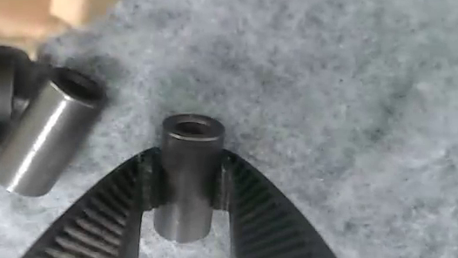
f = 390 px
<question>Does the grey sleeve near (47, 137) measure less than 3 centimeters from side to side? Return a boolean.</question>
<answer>true</answer>
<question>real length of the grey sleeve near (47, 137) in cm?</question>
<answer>~4 centimeters</answer>
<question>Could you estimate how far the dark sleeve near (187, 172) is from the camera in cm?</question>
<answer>~11 centimeters</answer>
